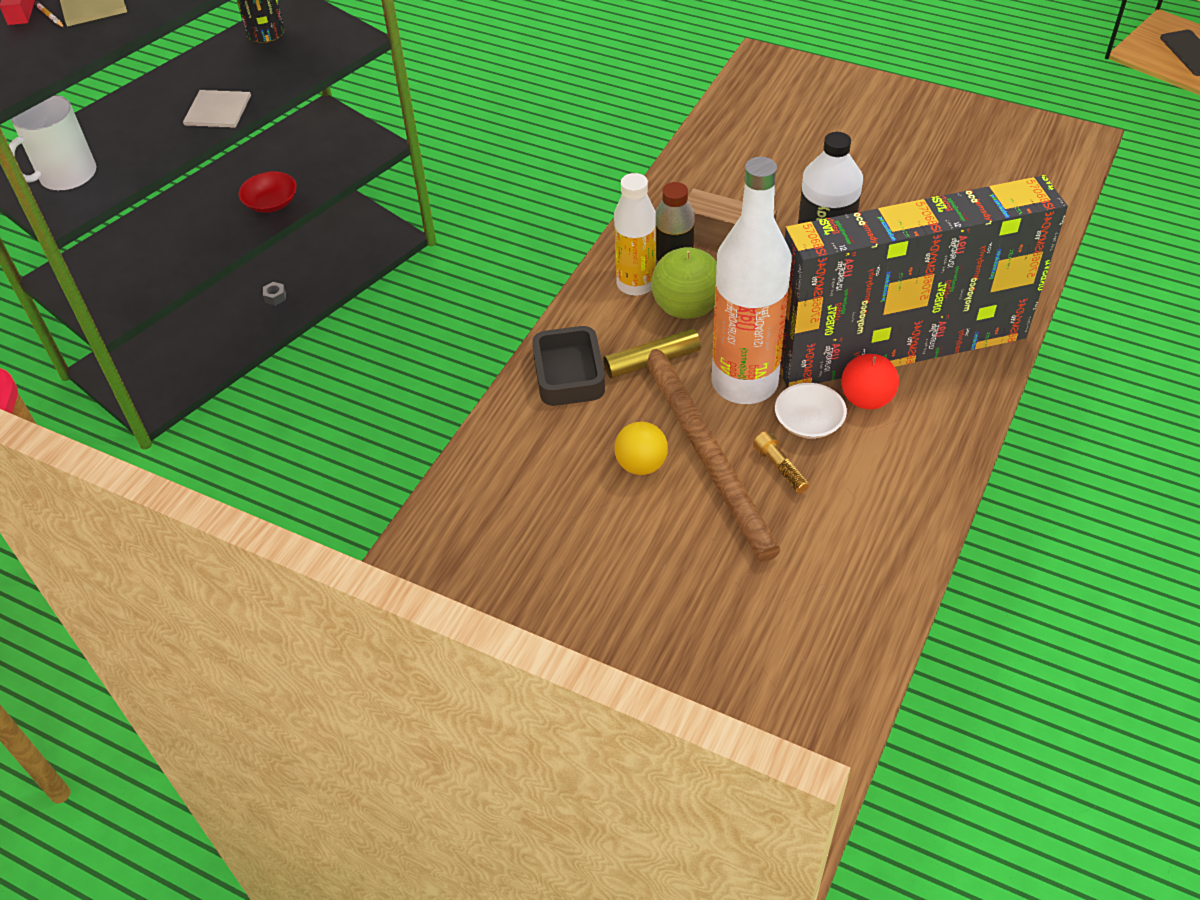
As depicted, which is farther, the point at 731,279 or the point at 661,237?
the point at 661,237

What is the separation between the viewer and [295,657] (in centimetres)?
76.3

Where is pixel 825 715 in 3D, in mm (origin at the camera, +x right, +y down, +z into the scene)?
(209, 246, 1191)

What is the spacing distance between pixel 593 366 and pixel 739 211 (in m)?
0.282

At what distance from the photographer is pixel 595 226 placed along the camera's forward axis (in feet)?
8.386

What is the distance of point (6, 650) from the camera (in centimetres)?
198.1

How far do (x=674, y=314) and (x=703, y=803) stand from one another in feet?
3.013

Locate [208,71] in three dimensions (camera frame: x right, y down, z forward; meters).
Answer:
(-0.653, -0.632, 2.142)

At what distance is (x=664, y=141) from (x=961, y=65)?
2.327ft

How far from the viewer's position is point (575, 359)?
1.485 meters

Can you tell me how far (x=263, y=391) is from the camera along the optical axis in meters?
2.306

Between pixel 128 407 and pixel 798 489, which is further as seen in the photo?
pixel 128 407

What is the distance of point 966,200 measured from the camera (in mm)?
1343

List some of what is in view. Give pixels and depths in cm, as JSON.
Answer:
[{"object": "ball", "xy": [641, 448], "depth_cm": 133.7}, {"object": "bolt", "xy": [780, 461], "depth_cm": 135.9}]

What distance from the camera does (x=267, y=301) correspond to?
2420 mm

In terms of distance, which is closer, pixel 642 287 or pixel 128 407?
pixel 642 287

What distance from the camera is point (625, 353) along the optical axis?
1.456m

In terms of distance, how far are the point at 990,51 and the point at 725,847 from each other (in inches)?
102.41
